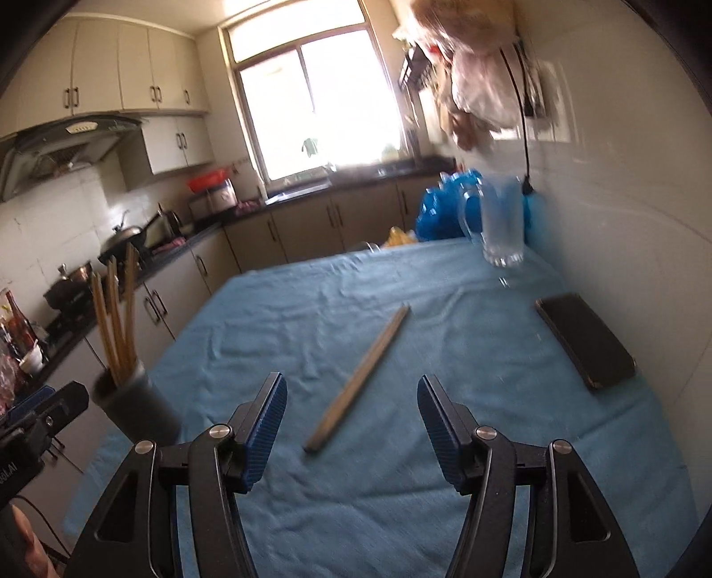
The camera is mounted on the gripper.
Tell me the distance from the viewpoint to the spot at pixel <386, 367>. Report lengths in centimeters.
29.8
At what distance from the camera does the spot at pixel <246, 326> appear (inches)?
17.5
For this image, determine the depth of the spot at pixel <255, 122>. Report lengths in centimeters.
174.5
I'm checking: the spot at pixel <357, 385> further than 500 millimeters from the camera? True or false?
false
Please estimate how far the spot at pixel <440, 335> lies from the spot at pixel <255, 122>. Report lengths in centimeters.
227.1
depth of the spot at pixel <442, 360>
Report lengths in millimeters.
286
